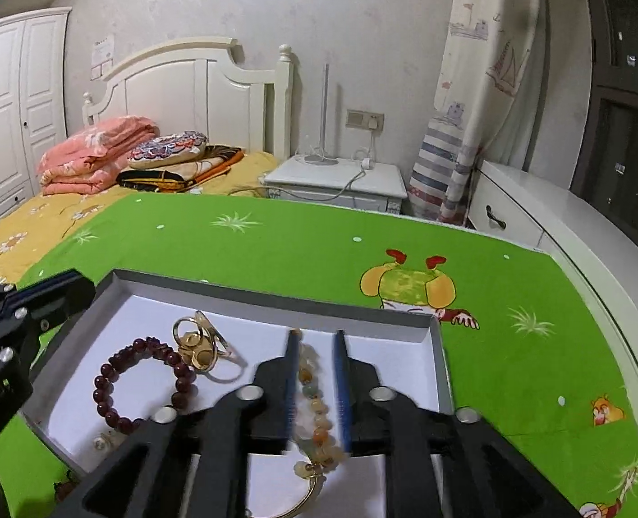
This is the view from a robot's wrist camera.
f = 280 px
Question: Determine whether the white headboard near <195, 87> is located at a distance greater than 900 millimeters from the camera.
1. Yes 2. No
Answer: 1. Yes

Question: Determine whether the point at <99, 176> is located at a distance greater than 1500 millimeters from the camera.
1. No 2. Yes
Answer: 1. No

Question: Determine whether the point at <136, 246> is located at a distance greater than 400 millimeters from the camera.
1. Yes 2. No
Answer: 2. No

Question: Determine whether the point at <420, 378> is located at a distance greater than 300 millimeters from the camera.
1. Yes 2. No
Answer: 2. No

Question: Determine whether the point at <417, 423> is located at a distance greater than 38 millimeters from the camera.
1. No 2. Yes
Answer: 2. Yes

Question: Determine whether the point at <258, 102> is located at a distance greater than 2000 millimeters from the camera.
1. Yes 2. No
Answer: 2. No

